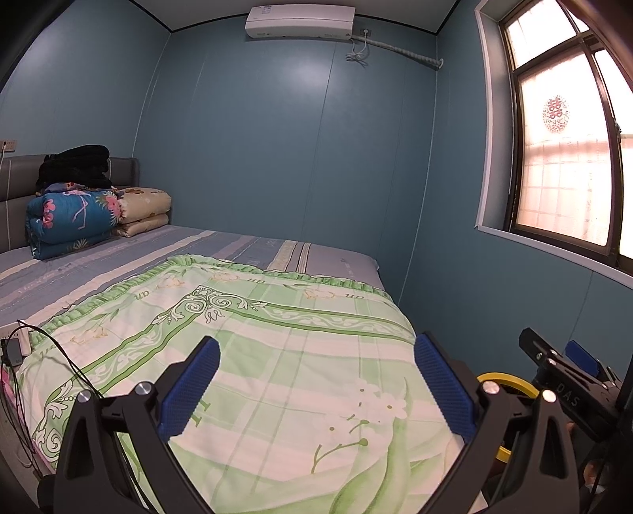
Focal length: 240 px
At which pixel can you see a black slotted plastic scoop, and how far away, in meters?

Not in this picture.

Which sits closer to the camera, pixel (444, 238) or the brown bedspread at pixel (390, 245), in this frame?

No brown bedspread in view.

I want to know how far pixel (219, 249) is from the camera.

Roughly 1.37 meters.

